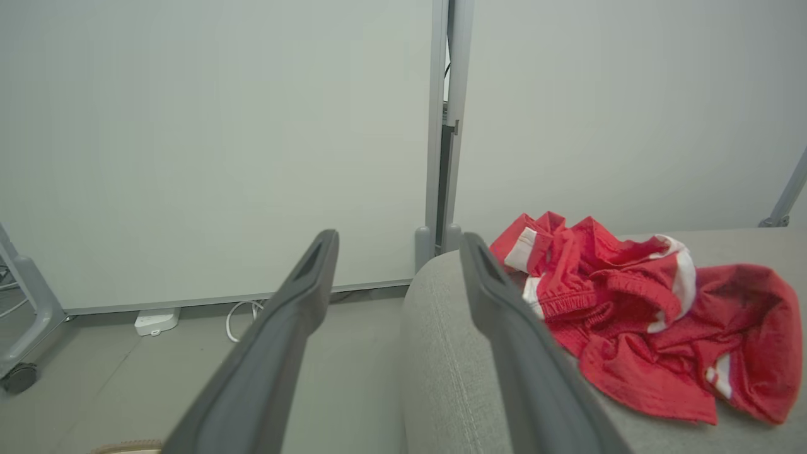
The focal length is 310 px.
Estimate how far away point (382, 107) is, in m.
0.644
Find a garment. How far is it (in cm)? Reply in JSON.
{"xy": [679, 331], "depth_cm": 24.4}
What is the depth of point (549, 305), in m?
0.281
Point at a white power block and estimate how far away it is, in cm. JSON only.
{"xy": [155, 320], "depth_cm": 79.7}
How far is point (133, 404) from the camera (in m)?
0.621
